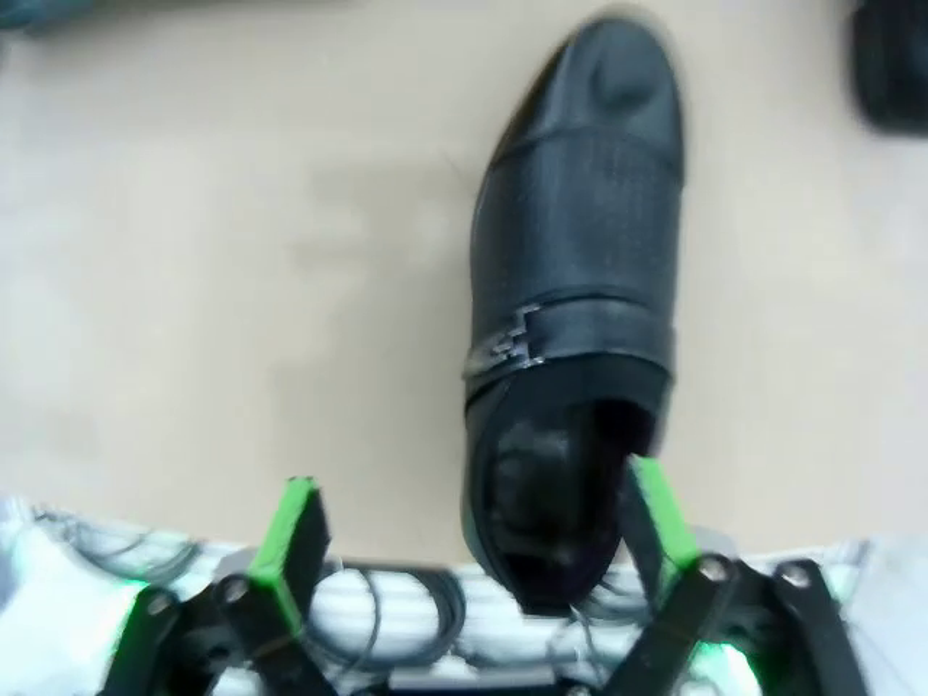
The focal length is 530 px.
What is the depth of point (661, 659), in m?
0.068
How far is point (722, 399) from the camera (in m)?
0.281
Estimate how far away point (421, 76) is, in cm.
22.8
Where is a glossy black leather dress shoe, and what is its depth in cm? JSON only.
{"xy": [569, 373], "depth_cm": 18.2}
